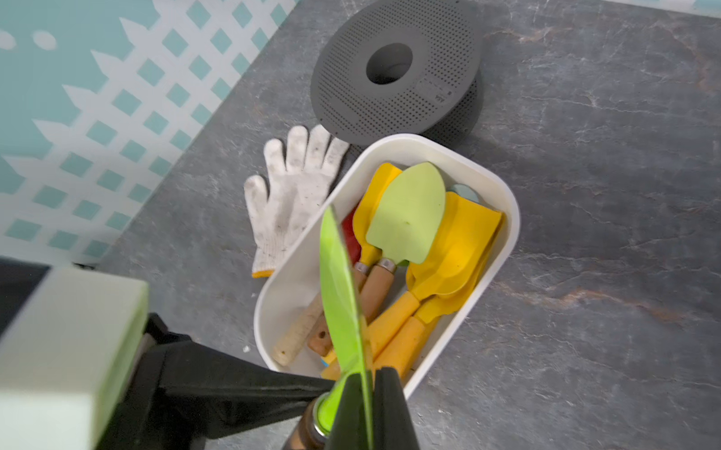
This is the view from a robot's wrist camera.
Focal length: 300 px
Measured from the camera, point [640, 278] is 24.6 cm away.
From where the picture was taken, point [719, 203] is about 24.2 cm away.
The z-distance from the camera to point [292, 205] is 40.5 cm.
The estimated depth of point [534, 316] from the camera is 26.6 cm.
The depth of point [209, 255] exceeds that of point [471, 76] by 14.4 cm.
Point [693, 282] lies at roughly 23.2 cm from the camera.
